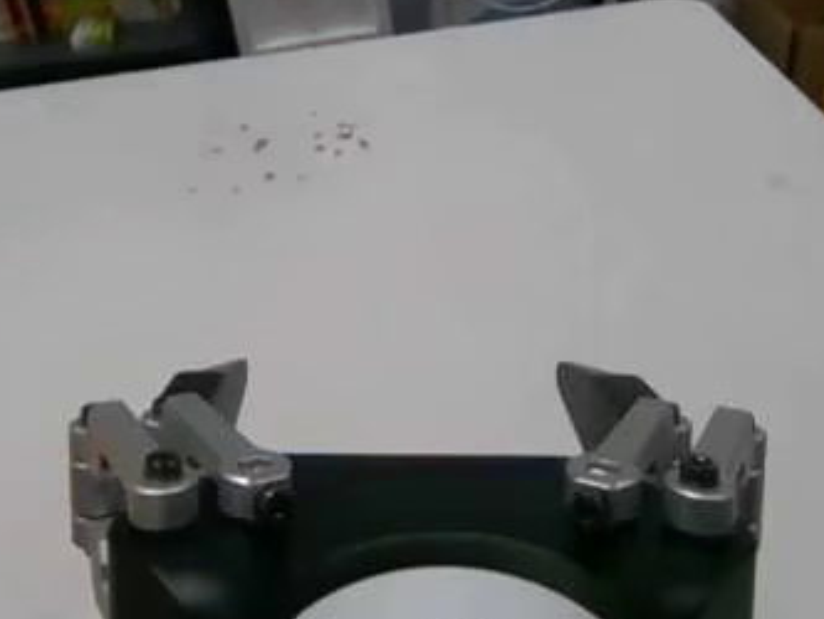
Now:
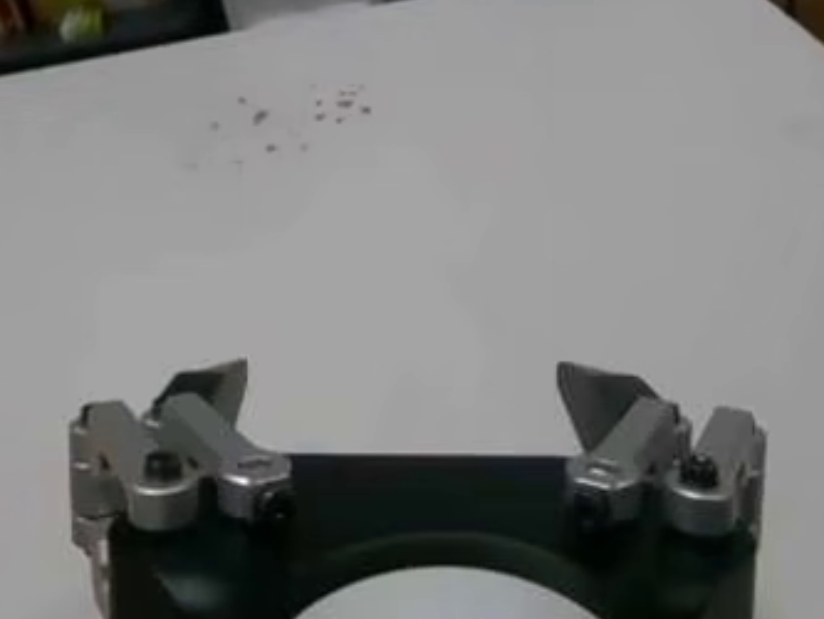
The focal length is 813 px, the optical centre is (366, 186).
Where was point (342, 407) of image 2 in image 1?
[323, 438]
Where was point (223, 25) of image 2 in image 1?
[233, 48]
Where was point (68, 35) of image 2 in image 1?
[78, 45]
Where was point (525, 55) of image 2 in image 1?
[522, 97]
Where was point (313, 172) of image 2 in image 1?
[308, 202]
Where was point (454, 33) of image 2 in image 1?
[453, 70]
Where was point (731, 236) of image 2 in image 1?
[708, 288]
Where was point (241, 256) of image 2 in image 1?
[233, 283]
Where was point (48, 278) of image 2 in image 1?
[45, 295]
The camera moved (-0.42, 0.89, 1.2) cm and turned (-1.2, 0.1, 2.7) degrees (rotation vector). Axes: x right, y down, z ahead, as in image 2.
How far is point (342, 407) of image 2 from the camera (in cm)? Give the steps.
In image 1: (323, 438)
Lens distortion: small
Corrected for the turn = (323, 438) rotated by (1.2, -0.1, -2.7) degrees = (333, 421)
Parallax in y = 421 - 407 = 14 px
Pixels from centre = 421 - 186 = 235 px
Depth = (focal length · move down - pixels from centre · move ahead) / parallax = (813 · 0.89 - 235 · 1.2) / 14 = (723.57 - 282) / 14 = 441.57 / 14 = 31.5 cm
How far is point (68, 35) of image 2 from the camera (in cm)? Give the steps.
In image 1: (78, 45)
Lens distortion: small
Corrected for the turn = (78, 45) rotated by (1.2, -0.1, -2.7) degrees = (69, 41)
Parallax in y = 41 - 35 = 6 px, too small to triangulate
Depth by eye ≈ 165.0 cm
